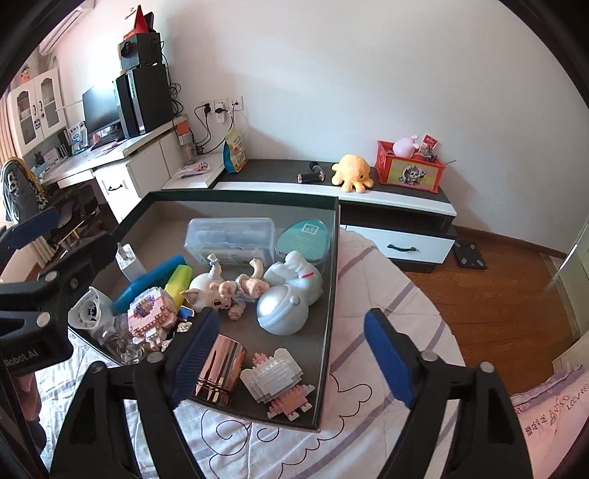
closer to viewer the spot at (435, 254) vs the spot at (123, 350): spot at (123, 350)
